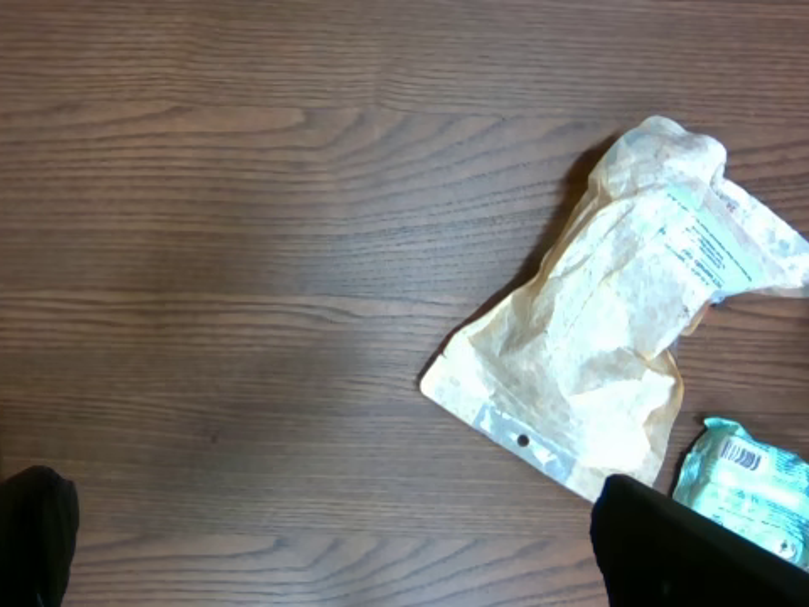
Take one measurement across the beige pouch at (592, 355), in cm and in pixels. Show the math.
True size: about 21.0 cm
Edge pixels: (506, 447), (747, 192)
Size in the image = sqrt((747 - 506)^2 + (447 - 192)^2) = 351 px
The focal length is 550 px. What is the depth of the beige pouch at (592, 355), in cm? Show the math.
Distance from the camera = focal length * true size / size in the image = 550 * 21.0 / 351 = 32.9 cm
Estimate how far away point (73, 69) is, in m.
0.355
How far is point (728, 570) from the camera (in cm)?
6.5
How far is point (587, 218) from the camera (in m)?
0.323
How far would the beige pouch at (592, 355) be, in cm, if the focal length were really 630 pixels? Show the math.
Distance from the camera = focal length * true size / size in the image = 630 * 21.0 / 351 = 37.7 cm
